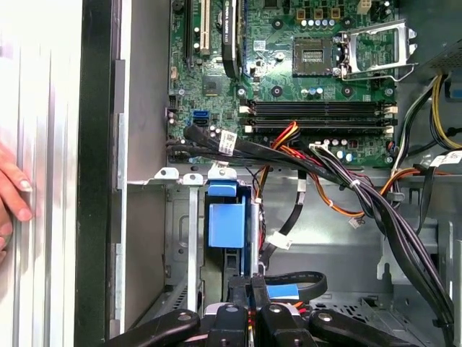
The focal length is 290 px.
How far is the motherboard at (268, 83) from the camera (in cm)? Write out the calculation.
Physical size ≈ 24.0 cm
Opposite edges: (170, 83), (393, 83)
Size in pixels = 393 − 170 = 223 px
Depth = focal length × physical size / size in pixels = 290 × 24.0 / 223 = 31.2 cm
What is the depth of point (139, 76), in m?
0.24
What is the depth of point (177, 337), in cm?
9.7
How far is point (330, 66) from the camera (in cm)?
30.3
